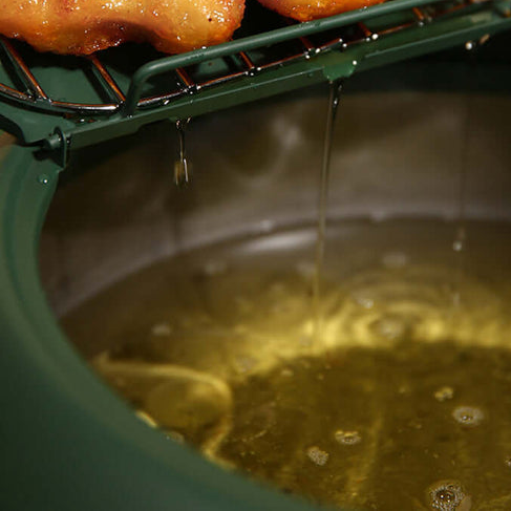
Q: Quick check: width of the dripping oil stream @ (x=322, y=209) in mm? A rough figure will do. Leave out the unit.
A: 2
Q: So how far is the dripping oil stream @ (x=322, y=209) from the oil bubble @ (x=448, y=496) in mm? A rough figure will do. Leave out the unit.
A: 88
